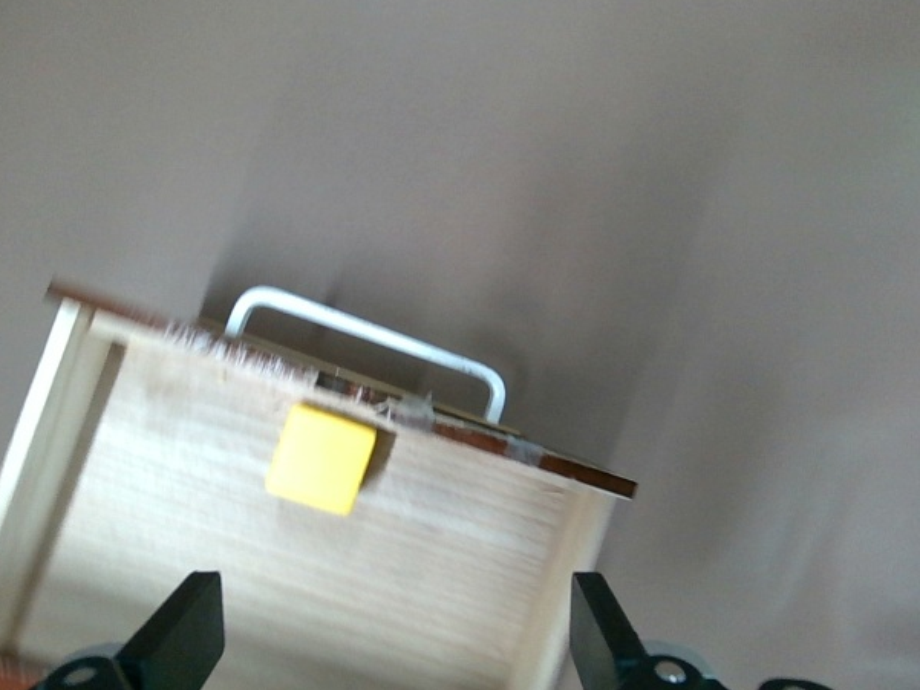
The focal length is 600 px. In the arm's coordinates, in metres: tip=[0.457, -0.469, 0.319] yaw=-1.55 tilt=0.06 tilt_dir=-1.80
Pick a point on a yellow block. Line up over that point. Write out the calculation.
Yellow block: pixel (320, 459)
Where the gripper would land: (398, 426)
Gap right in the picture ≈ -0.044 m
Gap up in the picture ≈ -0.008 m
Picture right, in the arm's axes = (cos(yaw), sin(yaw)) = (cos(-1.55), sin(-1.55)) = (0.021, -1.000)
Picture up, in the arm's axes = (-sin(yaw), cos(yaw)) = (1.000, 0.021)
Move = gap right × picture right + gap up × picture up = -0.044 × (0.021, -1.000) + (-0.008) × (1.000, 0.021) = (-0.009, 0.044) m
Target = tip + move = (0.457, -0.469) + (-0.009, 0.044) = (0.448, -0.425) m
Length of the move = √((-0.009)² + 0.044²) = 0.045 m
Already lined up (within 0.02 m)? 0.045 ≥ 0.02, so no
